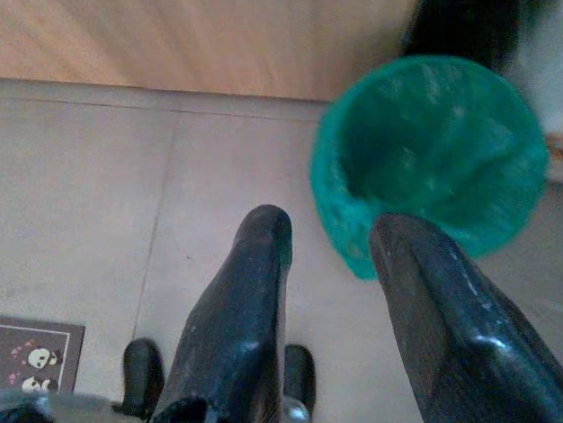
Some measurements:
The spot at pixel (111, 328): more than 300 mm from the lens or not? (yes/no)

Yes.

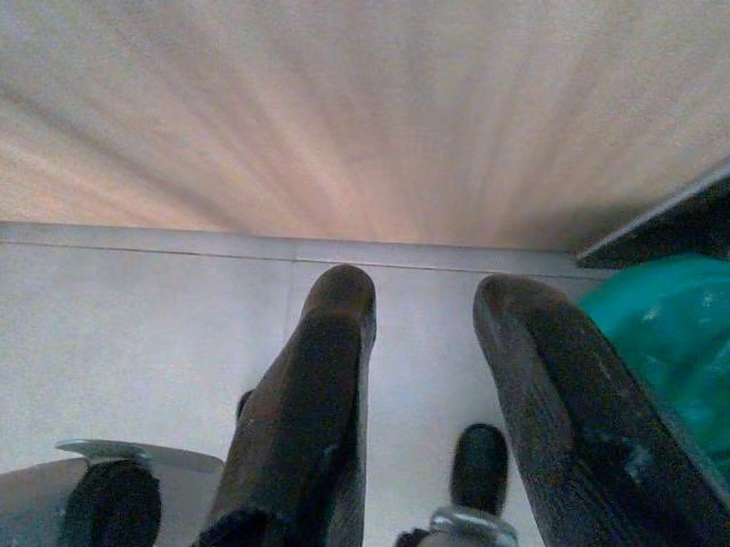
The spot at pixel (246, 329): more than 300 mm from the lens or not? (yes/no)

Yes.

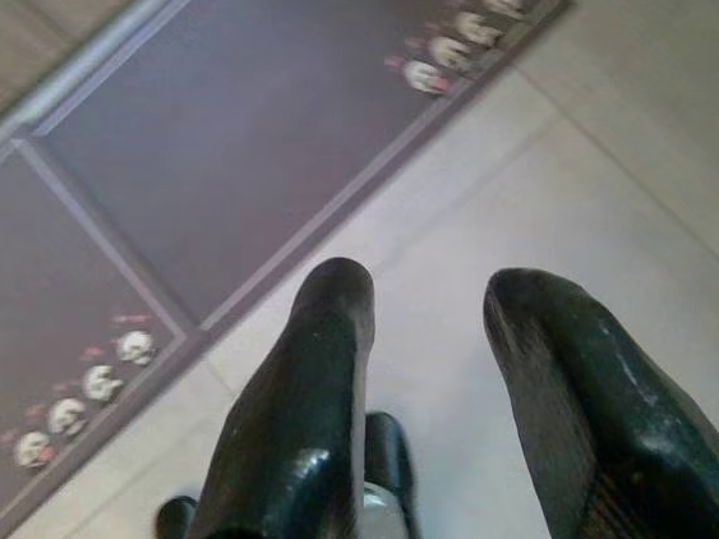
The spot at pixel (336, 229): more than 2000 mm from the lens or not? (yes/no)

No.

